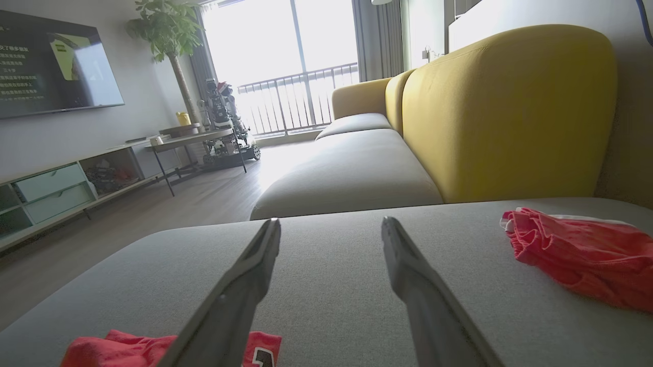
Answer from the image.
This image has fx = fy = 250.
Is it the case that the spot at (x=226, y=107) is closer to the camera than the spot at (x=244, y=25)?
yes

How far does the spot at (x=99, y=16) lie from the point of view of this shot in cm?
239 centimetres

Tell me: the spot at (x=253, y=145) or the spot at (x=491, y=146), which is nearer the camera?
the spot at (x=491, y=146)

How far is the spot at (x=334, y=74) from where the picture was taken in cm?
328 centimetres

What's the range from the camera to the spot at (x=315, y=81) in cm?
336 centimetres

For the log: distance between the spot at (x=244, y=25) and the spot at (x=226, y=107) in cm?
144 centimetres

